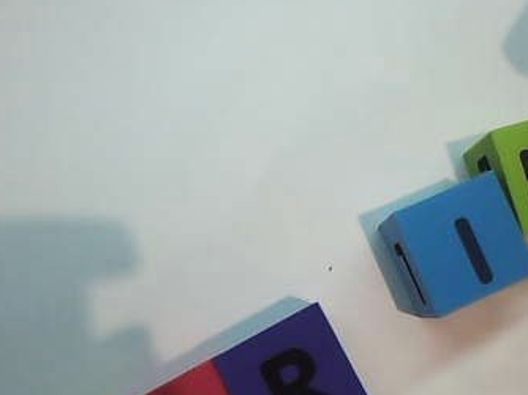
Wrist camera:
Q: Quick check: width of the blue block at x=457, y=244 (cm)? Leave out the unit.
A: 6.0
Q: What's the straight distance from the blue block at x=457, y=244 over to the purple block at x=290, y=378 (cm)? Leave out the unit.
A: 9.3
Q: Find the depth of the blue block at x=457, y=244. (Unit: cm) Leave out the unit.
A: 31.6
